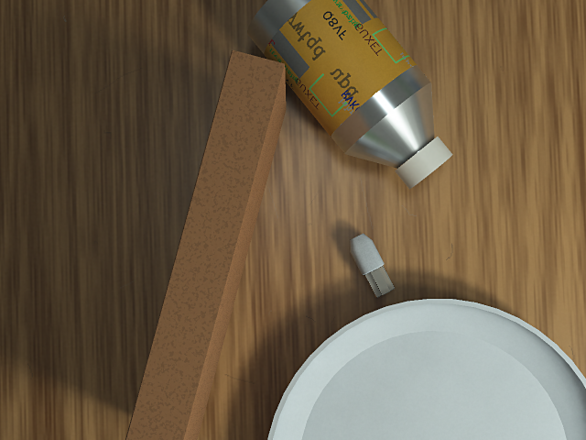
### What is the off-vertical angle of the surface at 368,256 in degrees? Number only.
89

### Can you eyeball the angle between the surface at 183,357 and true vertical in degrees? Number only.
90

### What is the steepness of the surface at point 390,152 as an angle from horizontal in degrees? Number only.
54

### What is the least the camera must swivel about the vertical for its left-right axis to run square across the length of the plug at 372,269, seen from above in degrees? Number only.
32

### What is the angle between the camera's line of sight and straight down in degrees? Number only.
3

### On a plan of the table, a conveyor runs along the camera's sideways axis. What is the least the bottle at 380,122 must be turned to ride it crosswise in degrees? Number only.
44

